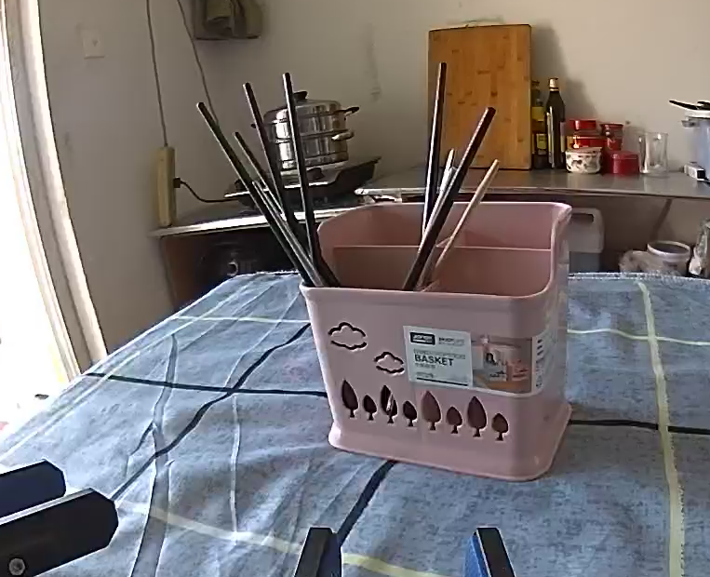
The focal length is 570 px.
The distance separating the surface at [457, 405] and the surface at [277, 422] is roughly 6 inches.
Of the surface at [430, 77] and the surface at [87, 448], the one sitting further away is the surface at [430, 77].
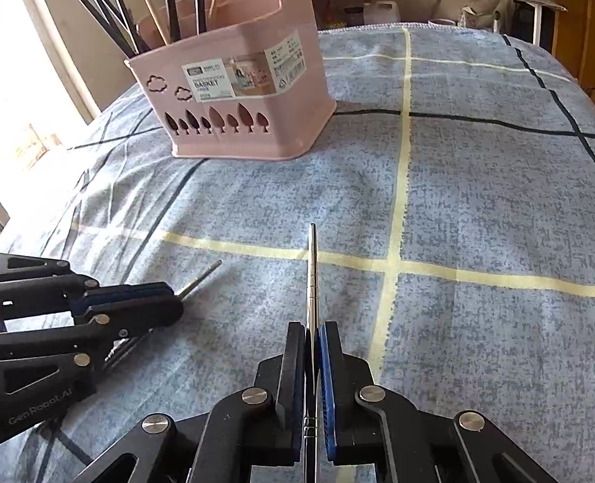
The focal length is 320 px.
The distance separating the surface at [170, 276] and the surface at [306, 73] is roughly 7 inches.
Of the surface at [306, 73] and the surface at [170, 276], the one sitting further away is the surface at [306, 73].
